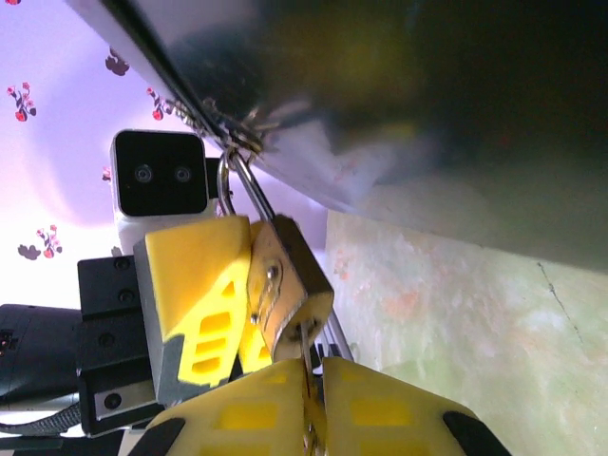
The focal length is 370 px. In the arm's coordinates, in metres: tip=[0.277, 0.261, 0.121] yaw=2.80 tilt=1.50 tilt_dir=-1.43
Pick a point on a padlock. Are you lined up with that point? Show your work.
Padlock: at (290, 275)
Where the gripper would land if lowered straight down: right of the picture
Offset right in the picture ~ 0.018 m, after correcting for the viewing angle (in raw pixels, the point is left of the landing spot)
Offset up in the picture ~ 0.017 m
Picture right, in the arm's axes = (cos(yaw), sin(yaw)) = (cos(2.80), sin(2.80)) = (-0.942, 0.335)
Picture up, in the arm's axes = (-sin(yaw), cos(yaw)) = (-0.335, -0.942)
Move = offset right * picture right + offset up * picture up = 0.018 * (-0.942, 0.335) + 0.017 * (-0.335, -0.942) = (-0.023, -0.010) m
New position = tip + move = (0.277, 0.261) + (-0.023, -0.010) = (0.254, 0.251) m
Length of the move = sqrt((-0.023)**2 + (-0.010)**2) = 0.025 m
Lined up (within 0.02 m)? 0.025 >= 0.02, so no
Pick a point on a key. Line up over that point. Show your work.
Key: at (305, 356)
Where the gripper would land if lowered straight down: right of the picture
Offset right in the picture ~ 0.007 m, after correcting for the viewing angle (in raw pixels, the point is left of the landing spot)
Offset up in the picture ~ 0.002 m
Picture right, in the arm's axes = (cos(yaw), sin(yaw)) = (cos(2.80), sin(2.80)) = (-0.942, 0.335)
Picture up, in the arm's axes = (-sin(yaw), cos(yaw)) = (-0.335, -0.942)
Move = offset right * picture right + offset up * picture up = 0.007 * (-0.942, 0.335) + 0.002 * (-0.335, -0.942) = (-0.007, 0.000) m
New position = tip + move = (0.277, 0.261) + (-0.007, 0.000) = (0.270, 0.261) m
Length of the move = sqrt((-0.007)**2 + 0.000**2) = 0.007 m
Already lined up (within 0.02 m)? 0.007 < 0.02, so yes
